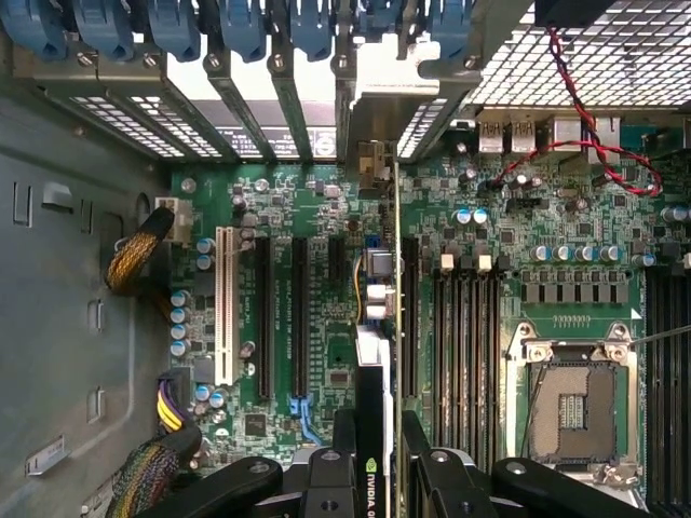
The physical width of the empty CPU socket comes out to 5 centimetres.
The camera sees the empty CPU socket at a depth of 24 centimetres.
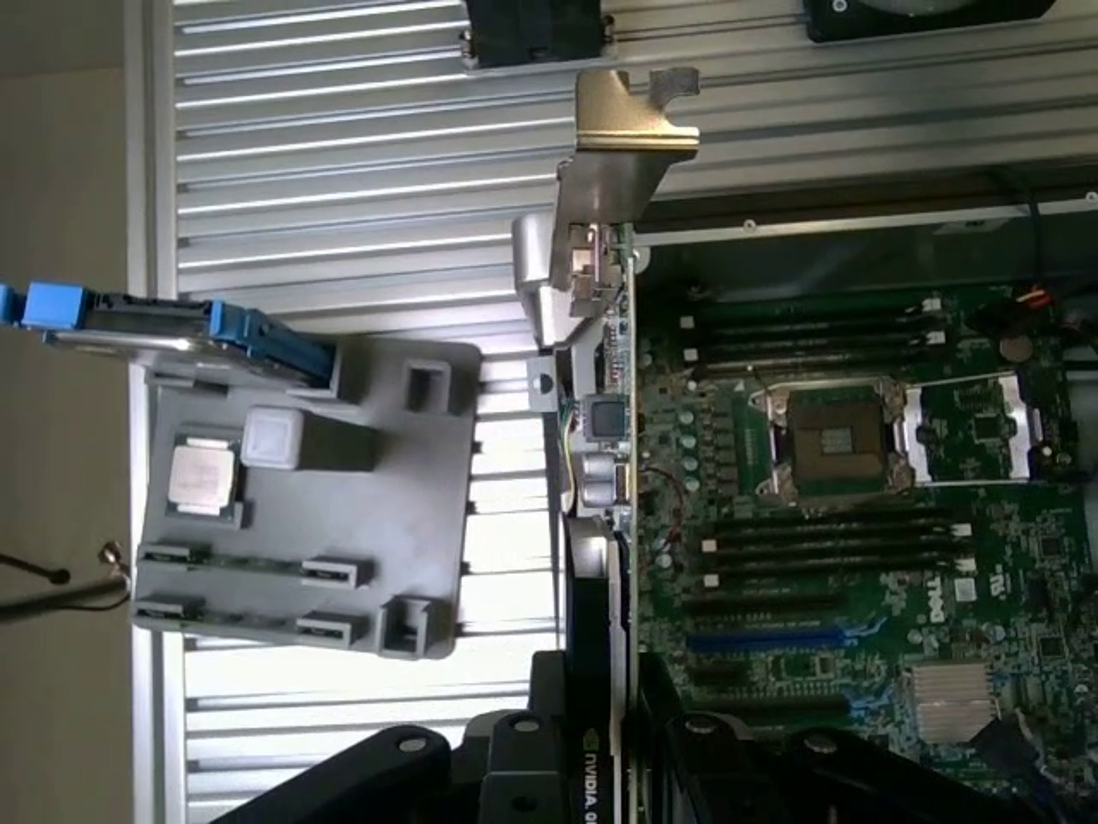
The physical width of the processor chip comes out to 5 centimetres.
The camera sees the grey holder at a depth of 44 centimetres.
